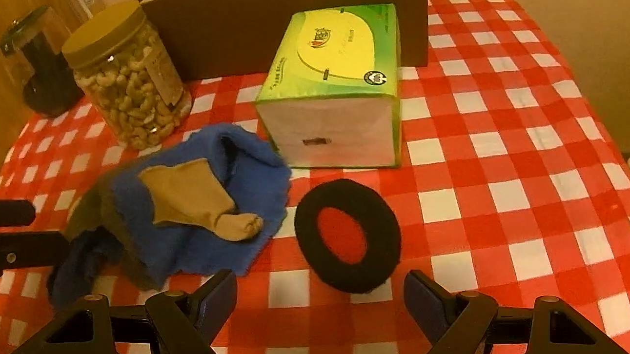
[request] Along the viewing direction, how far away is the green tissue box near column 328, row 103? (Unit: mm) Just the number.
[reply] 238
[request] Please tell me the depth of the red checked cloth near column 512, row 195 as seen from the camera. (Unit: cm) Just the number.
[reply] 24.8
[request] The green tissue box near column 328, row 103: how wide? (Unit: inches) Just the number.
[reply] 3.7
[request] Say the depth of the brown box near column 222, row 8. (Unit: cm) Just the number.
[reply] 33.1
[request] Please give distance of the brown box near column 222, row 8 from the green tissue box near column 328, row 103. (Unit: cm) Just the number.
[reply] 18.8
